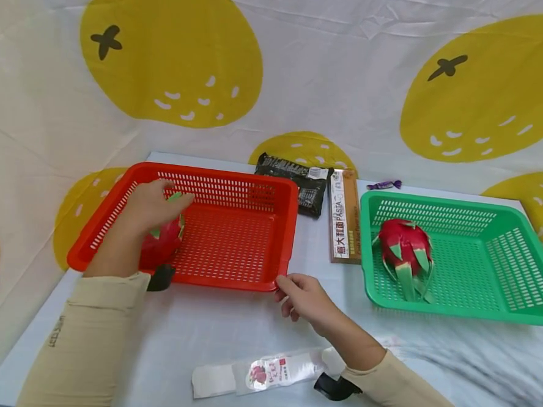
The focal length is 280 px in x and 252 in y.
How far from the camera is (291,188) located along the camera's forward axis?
0.57 m

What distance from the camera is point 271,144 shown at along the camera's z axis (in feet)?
2.41

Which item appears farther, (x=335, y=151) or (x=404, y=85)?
(x=335, y=151)

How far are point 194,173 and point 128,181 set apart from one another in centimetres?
12.3

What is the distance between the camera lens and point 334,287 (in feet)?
1.81

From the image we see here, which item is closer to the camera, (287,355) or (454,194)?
(287,355)

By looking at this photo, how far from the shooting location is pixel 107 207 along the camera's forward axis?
541 mm

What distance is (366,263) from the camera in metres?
0.47

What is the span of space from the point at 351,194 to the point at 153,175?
443 millimetres

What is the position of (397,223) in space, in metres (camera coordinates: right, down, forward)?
(0.254, 0.046, 0.546)

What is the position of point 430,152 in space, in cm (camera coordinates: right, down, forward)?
(37.2, -13.3, 63.2)

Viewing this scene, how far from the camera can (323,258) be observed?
0.59m

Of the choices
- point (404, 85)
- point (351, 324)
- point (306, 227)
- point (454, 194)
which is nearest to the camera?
point (351, 324)

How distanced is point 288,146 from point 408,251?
15.94 inches

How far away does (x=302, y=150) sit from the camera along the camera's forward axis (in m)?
0.73

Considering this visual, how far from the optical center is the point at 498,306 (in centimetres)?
52.0

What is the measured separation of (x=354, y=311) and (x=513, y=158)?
1.784ft

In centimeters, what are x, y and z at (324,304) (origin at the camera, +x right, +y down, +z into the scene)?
(7.4, 15.6, 38.7)

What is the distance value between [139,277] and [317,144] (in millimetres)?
510

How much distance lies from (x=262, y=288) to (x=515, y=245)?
0.52 m

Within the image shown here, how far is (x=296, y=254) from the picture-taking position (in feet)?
1.99

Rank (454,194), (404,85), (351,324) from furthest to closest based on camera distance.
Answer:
1. (454,194)
2. (404,85)
3. (351,324)

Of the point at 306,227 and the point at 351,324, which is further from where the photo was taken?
the point at 306,227
